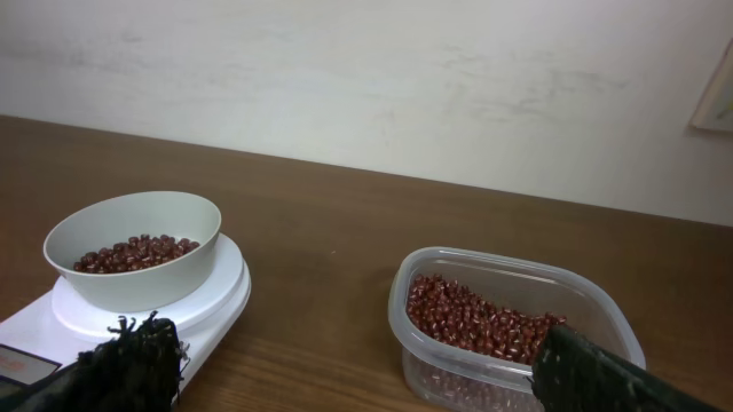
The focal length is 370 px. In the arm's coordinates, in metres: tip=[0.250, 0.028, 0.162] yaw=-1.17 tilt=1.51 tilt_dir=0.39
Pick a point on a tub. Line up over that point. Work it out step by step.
Tub: at (458, 366)
Going straight down, the gripper lands: below the picture
Offset right in the picture ≈ 0.063 m
Offset up in the picture ≈ 0.083 m
Picture right, in the arm's axes = (cos(yaw), sin(yaw)) = (cos(-1.17), sin(-1.17)) = (0.390, -0.921)
Picture up, in the arm's axes = (-sin(yaw), cos(yaw)) = (0.921, 0.390)
Move = offset right × picture right + offset up × picture up = 0.063 × (0.390, -0.921) + 0.083 × (0.921, 0.390) = (0.101, -0.026) m
Target = tip + move = (0.250, 0.028) + (0.101, -0.026) = (0.351, 0.002) m
Length of the move = √(0.101² + (-0.026)²) = 0.104 m
Lined up before moving (within 0.02 m)? 0.104 ≥ 0.02, so no
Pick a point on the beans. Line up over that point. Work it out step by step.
Beans: at (132, 252)
Going straight down, the gripper lands: below the picture
Offset right in the picture ≈ -0.189 m
Offset up in the picture ≈ 0.190 m
Picture right, in the arm's axes = (cos(yaw), sin(yaw)) = (cos(-1.17), sin(-1.17)) = (0.390, -0.921)
Picture up, in the arm's axes = (-sin(yaw), cos(yaw)) = (0.921, 0.390)
Move = offset right × picture right + offset up × picture up = -0.189 × (0.390, -0.921) + 0.190 × (0.921, 0.390) = (0.101, 0.248) m
Target = tip + move = (0.250, 0.028) + (0.101, 0.248) = (0.351, 0.276) m
Length of the move = √(0.101² + 0.248²) = 0.268 m
Lined up before moving (within 0.02 m)? 0.268 ≥ 0.02, so no
